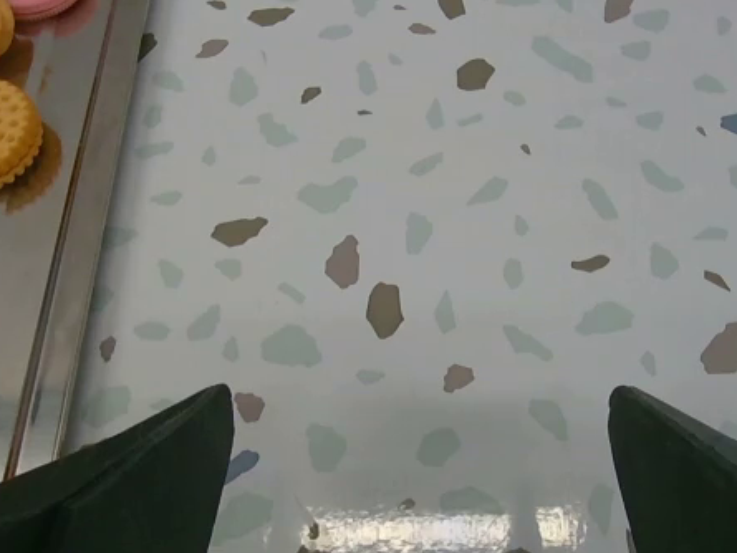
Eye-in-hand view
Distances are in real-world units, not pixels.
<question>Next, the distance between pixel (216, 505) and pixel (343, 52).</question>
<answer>0.200m</answer>
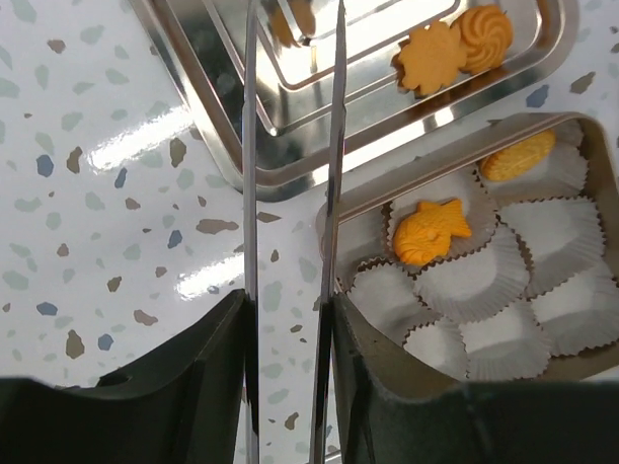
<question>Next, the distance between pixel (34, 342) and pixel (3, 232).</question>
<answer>0.094m</answer>
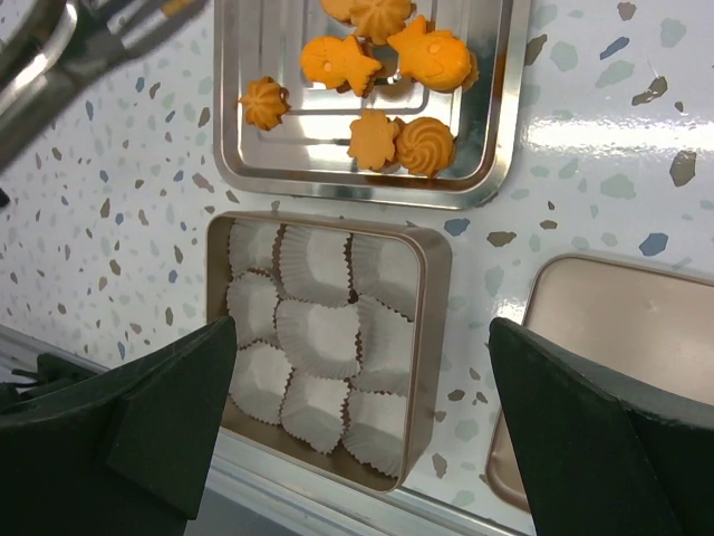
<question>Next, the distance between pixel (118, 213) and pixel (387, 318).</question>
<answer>0.343m</answer>
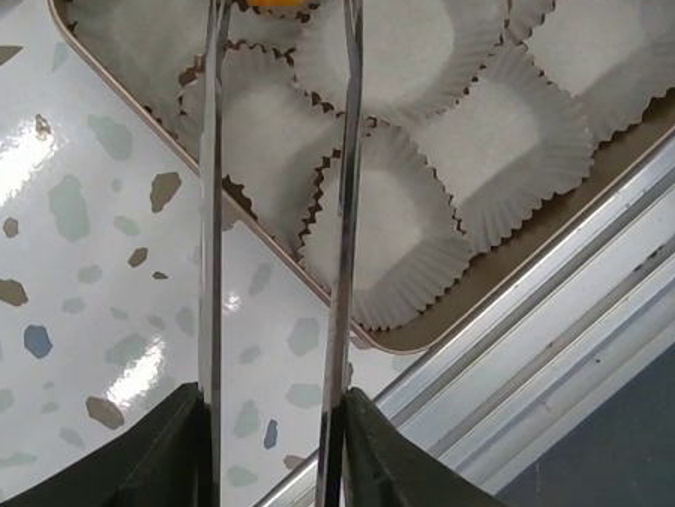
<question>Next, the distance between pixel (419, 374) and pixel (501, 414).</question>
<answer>0.052m</answer>
